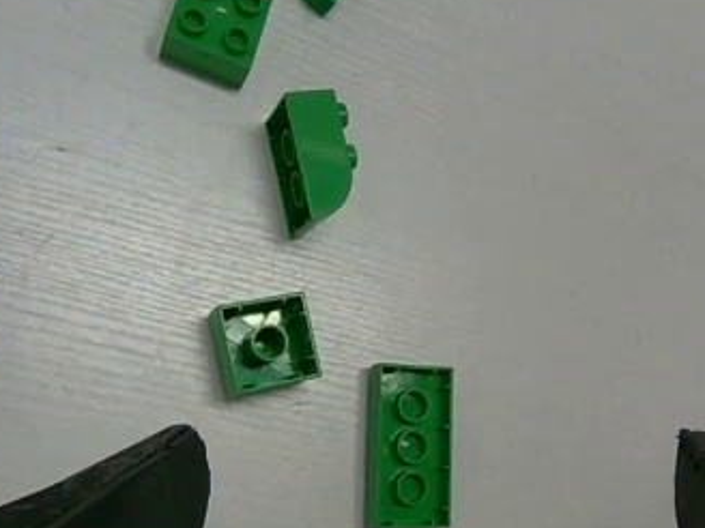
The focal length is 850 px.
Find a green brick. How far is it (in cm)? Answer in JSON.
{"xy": [261, 335], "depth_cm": 30.9}
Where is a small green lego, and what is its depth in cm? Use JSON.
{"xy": [314, 157], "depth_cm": 30.2}
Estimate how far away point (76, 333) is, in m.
0.291
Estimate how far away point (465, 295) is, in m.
0.358
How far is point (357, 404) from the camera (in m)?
0.332
